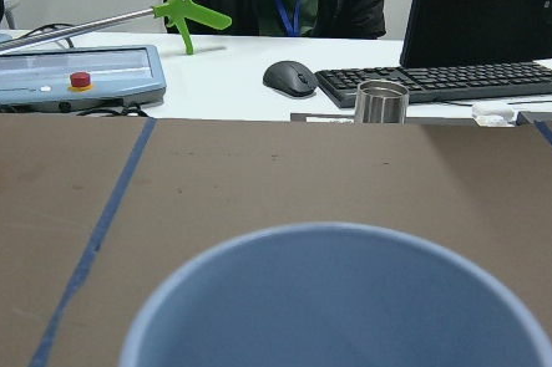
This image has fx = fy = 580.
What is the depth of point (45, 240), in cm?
39.7
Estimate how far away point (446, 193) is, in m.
0.477
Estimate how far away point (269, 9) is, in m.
1.408
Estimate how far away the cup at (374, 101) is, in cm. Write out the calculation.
True size ~ 5.6 cm
Edges: (355, 101), (408, 101)
Size in the image = 408 - 355 = 53 px
Depth = focal length * true size / size in the image = 580 * 5.6 / 53 = 61.3 cm
